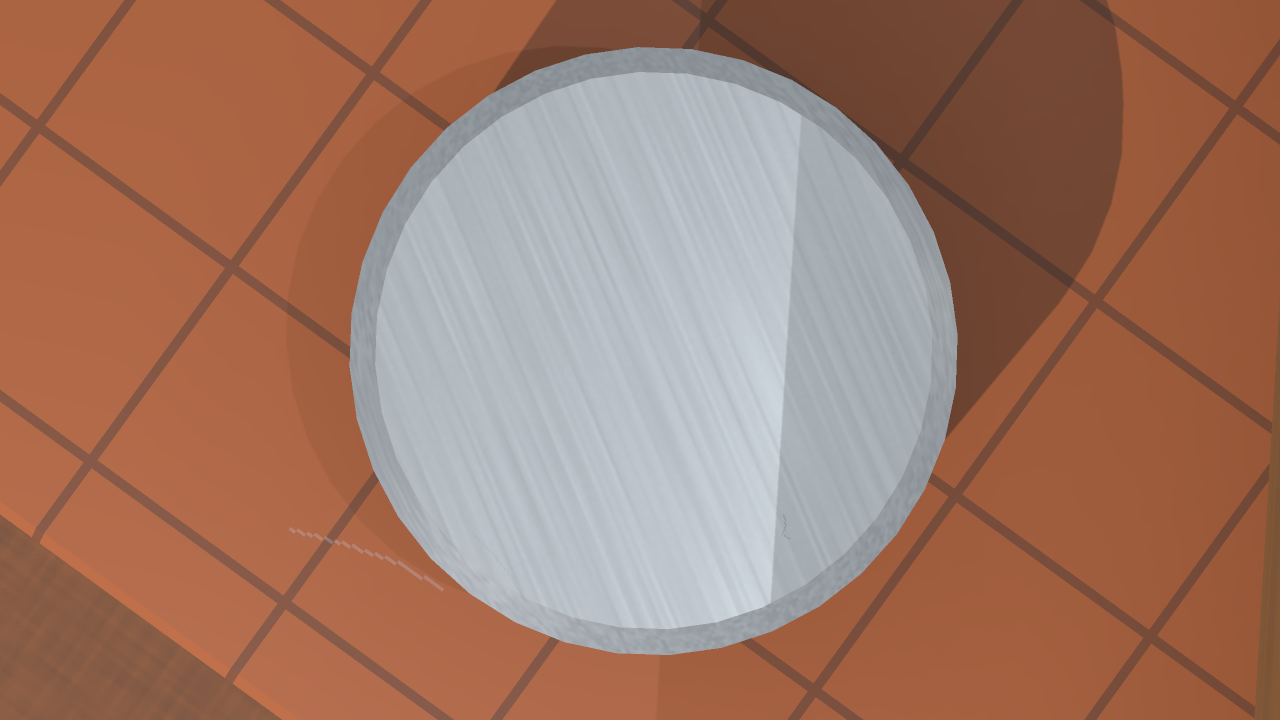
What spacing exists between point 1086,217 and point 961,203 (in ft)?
0.063

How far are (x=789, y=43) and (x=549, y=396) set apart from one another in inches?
2.88

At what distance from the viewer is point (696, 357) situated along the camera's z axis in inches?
13.21

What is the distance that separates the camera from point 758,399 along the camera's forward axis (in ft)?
1.100

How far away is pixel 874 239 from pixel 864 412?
0.024 meters

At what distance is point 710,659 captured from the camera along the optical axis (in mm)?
370

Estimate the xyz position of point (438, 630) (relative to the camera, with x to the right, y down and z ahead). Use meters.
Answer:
(-0.031, 0.041, 0.370)

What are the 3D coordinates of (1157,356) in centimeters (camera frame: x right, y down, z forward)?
(7.9, -0.1, 37.1)

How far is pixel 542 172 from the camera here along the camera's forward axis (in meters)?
0.336

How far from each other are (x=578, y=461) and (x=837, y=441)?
0.036 metres

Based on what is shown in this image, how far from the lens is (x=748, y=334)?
336 millimetres

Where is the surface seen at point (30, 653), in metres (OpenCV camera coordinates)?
(-0.312, 0.150, 1.243)

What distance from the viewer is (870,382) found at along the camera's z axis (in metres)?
0.335

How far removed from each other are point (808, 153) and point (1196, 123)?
7.1 cm

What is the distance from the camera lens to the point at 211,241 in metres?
0.371

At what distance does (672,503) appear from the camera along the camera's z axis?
0.335 meters

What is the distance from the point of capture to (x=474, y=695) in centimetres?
37.0

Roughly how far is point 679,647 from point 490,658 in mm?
43
